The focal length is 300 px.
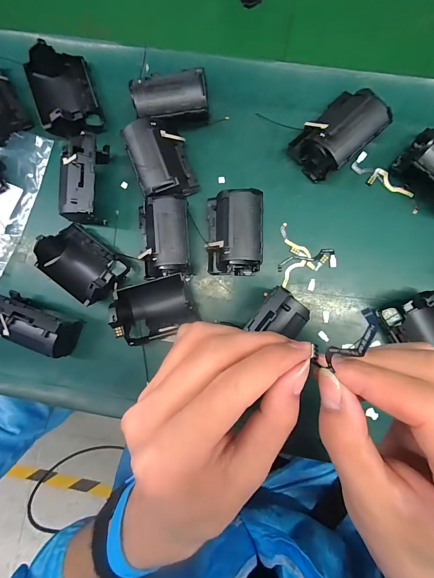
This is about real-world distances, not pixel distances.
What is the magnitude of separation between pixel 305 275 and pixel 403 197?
0.115m

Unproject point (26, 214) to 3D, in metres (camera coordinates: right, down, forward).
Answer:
(-0.192, -0.075, 0.300)

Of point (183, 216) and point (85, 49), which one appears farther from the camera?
point (85, 49)

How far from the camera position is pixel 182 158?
277mm

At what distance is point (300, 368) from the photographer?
140 mm

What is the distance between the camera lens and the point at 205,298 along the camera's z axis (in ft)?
0.941

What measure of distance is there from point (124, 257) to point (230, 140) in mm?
154

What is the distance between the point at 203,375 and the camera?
0.141 metres

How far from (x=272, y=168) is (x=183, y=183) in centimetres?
8.8

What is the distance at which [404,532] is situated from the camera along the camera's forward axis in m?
0.132

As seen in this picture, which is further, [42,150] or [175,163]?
[42,150]

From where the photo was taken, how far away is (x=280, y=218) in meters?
0.285

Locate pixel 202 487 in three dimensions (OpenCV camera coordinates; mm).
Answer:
(-7, 93, 139)

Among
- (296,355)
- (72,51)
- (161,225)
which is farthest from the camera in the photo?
(72,51)

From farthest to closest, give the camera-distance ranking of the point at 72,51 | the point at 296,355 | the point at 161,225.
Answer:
the point at 72,51
the point at 161,225
the point at 296,355

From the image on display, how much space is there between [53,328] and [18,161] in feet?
0.600

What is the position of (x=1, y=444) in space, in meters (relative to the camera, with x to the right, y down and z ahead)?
(-0.340, 0.246, 0.471)

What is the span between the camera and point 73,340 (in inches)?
11.26

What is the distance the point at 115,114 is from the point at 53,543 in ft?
1.327

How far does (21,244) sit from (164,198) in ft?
0.535

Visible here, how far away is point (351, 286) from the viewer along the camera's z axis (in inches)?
10.93

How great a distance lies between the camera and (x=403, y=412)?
12.1 centimetres
